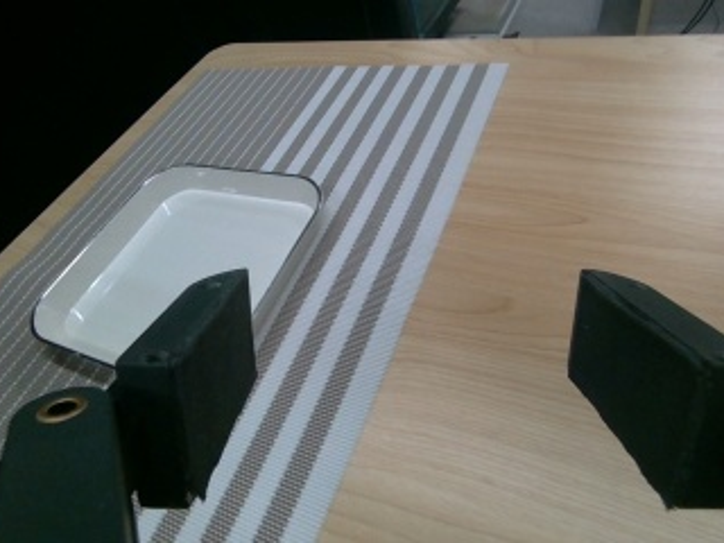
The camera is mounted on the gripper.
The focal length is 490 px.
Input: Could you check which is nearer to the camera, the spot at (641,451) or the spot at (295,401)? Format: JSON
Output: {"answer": "spot at (641,451)"}
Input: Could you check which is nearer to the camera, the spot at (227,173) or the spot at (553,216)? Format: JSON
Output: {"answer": "spot at (553,216)"}
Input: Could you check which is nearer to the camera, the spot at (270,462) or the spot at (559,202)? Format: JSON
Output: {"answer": "spot at (270,462)"}
